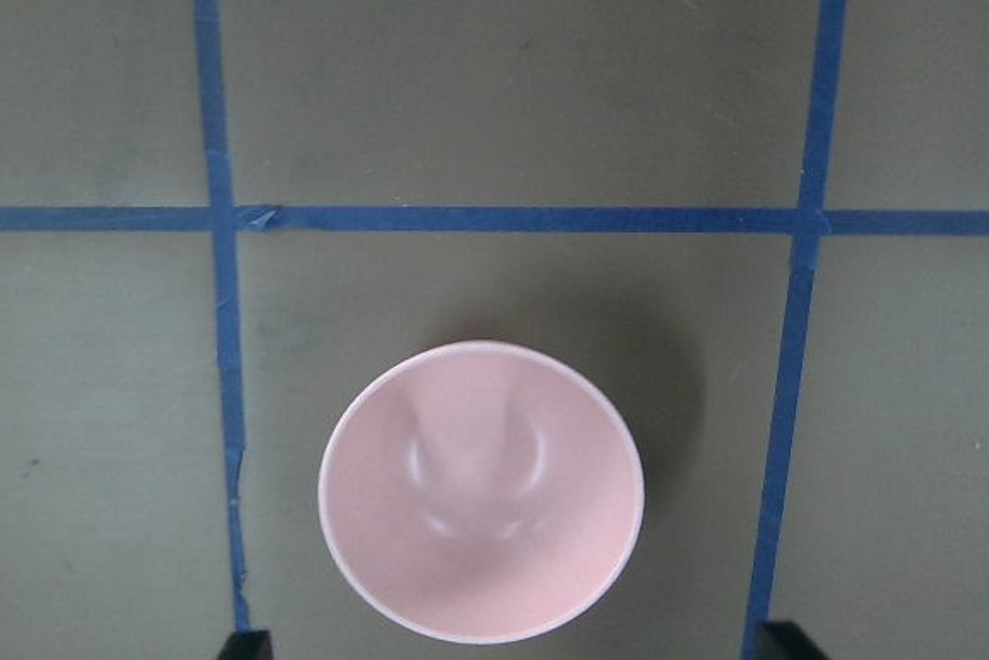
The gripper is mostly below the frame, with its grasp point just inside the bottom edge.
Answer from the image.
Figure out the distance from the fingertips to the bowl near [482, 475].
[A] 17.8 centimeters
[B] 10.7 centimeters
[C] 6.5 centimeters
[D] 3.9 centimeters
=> [A] 17.8 centimeters
